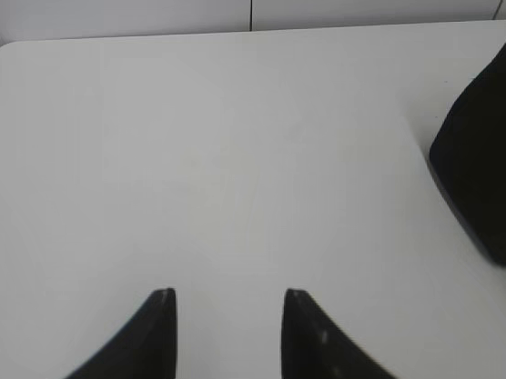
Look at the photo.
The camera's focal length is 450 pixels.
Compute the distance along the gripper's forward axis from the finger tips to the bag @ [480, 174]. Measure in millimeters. Looks like 245 mm.
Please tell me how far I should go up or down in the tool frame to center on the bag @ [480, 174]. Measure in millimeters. Shift 31 mm down.
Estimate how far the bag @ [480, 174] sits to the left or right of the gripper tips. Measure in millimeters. Probably 202 mm to the right.
